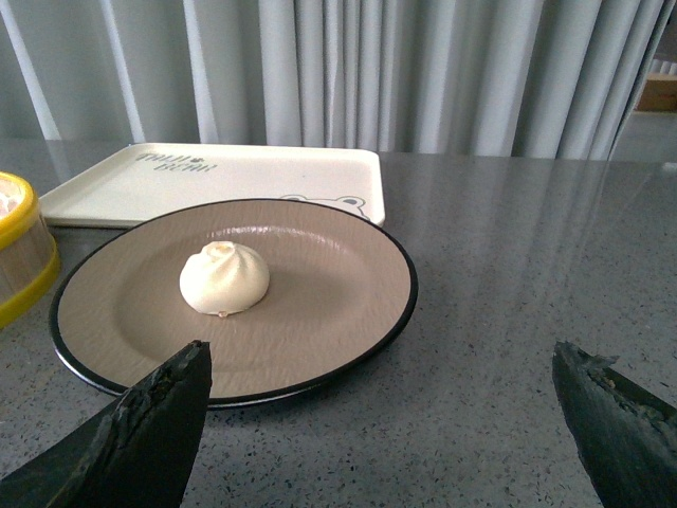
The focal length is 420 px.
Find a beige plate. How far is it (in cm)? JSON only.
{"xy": [340, 298], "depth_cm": 29.1}
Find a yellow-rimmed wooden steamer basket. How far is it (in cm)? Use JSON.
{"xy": [29, 256], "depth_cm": 31.8}
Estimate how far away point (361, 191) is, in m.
0.53
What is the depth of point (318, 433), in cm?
22.6
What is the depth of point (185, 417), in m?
0.09
